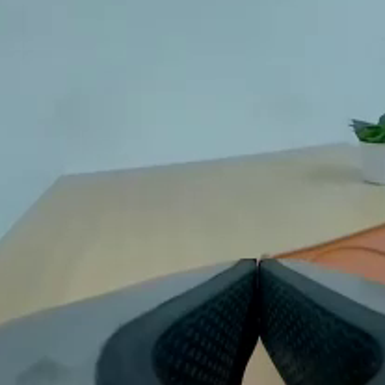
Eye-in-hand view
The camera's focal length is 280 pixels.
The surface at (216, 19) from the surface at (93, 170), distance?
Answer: Approximately 57.2 centimetres.
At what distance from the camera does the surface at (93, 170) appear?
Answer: Approximately 82.3 centimetres.
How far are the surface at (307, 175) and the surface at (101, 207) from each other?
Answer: Approximately 45.7 centimetres.
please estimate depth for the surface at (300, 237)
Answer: Approximately 39.2 centimetres.
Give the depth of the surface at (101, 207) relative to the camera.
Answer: Approximately 57.6 centimetres.
